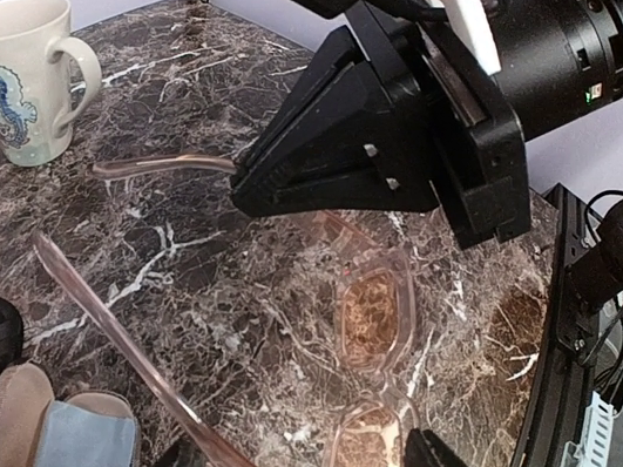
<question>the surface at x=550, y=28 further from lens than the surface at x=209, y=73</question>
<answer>Nope</answer>
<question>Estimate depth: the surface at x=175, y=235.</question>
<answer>31.3 cm</answer>
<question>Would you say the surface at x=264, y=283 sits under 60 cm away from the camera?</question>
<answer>Yep</answer>
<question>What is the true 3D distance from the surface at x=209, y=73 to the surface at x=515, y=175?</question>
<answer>44.6 cm</answer>
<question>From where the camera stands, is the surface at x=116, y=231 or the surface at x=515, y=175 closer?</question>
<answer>The surface at x=515, y=175</answer>
